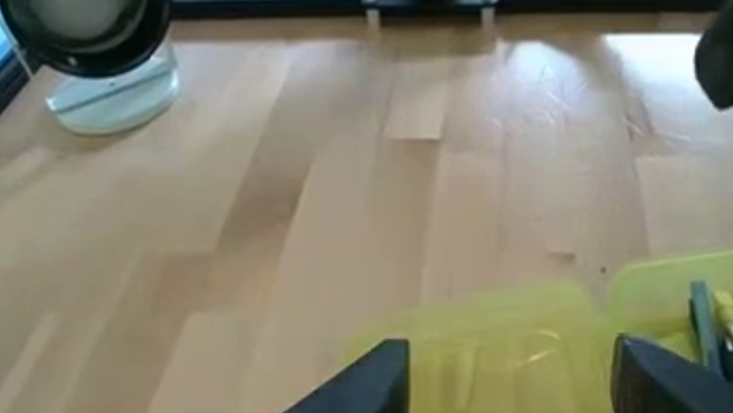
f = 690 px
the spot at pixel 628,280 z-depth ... 400 millimetres
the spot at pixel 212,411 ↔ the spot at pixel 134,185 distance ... 220 millimetres
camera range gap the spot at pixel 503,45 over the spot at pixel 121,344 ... 201 millimetres
